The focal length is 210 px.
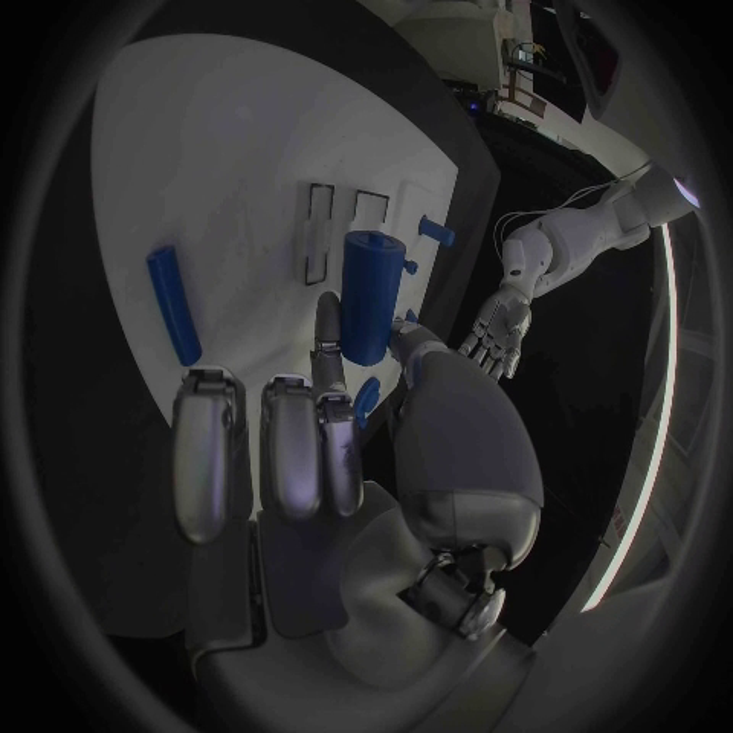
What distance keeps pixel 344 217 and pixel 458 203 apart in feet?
0.87

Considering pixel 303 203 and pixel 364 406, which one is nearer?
pixel 303 203

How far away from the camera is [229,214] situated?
81 mm

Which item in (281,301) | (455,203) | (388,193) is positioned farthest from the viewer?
(455,203)

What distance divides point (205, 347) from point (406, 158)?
0.682 ft

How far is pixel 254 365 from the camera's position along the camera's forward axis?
0.14 meters

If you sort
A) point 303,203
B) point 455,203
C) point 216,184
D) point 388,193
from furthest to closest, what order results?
point 455,203 → point 388,193 → point 303,203 → point 216,184

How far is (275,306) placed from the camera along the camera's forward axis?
0.13 meters

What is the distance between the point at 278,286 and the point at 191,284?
5.6 cm

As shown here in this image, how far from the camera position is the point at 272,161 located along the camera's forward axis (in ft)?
0.27

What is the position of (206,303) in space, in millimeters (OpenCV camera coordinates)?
(-85, -28, 92)

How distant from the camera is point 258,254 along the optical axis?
0.10 meters

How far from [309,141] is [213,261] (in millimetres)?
78

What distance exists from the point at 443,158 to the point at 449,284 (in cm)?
26.4

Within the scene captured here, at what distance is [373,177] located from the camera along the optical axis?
139mm

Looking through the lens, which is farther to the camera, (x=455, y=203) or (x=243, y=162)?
(x=455, y=203)

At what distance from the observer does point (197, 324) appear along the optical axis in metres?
0.09

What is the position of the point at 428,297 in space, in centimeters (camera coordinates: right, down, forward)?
(12.0, -9.9, 35.1)

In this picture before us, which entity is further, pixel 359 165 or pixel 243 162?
pixel 359 165

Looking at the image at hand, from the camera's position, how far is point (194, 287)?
0.08 meters

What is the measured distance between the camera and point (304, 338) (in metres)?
0.17

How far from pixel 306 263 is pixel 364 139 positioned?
0.286 feet

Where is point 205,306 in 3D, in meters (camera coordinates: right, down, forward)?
(-0.086, -0.026, 0.092)
